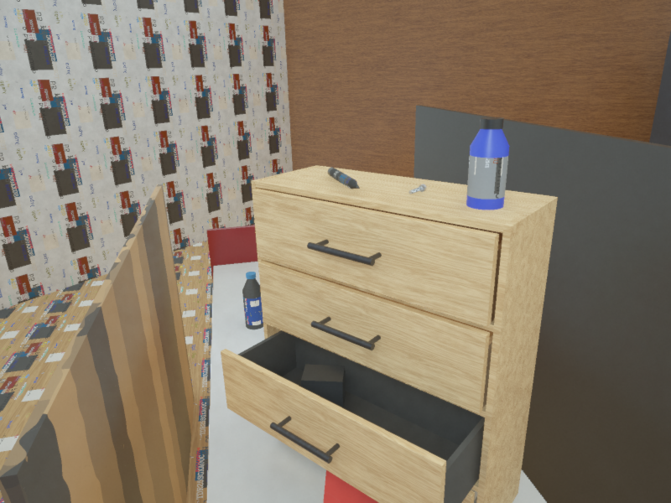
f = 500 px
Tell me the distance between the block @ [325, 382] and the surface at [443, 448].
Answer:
Taking depth into account, the block @ [325, 382] and the surface at [443, 448] are 227 mm apart.
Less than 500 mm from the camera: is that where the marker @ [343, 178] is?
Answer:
No
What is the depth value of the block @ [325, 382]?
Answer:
The z-distance from the camera to the block @ [325, 382] is 894 mm.
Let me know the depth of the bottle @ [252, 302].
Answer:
Measured from the camera, the bottle @ [252, 302] is 1488 mm away.
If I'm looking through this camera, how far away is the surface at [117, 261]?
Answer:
The camera is separated from the surface at [117, 261] by 1122 mm.
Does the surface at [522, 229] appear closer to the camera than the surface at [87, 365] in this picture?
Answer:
Yes
